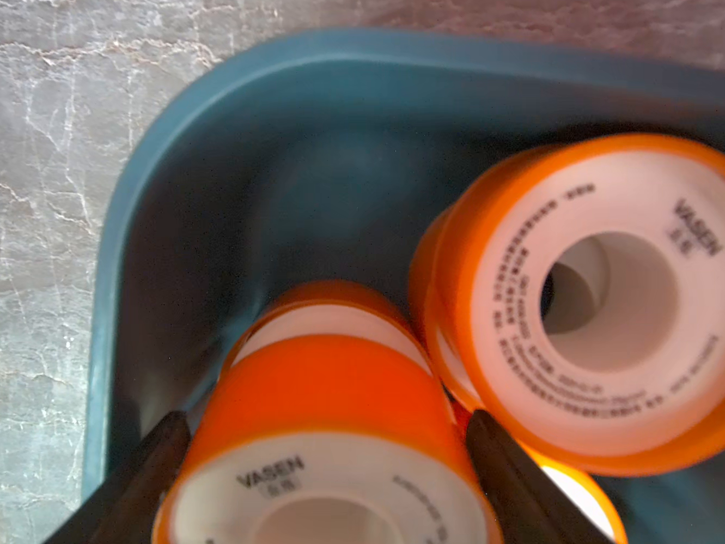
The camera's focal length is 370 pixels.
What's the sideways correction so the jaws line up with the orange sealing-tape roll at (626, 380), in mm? 70 millimeters right
